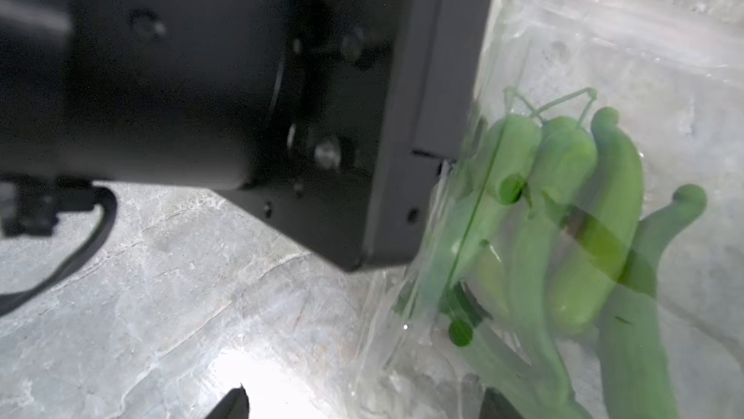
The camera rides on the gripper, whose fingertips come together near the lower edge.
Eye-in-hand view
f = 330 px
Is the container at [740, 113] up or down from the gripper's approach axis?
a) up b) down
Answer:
a)
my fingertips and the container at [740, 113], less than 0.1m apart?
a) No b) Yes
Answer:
a)
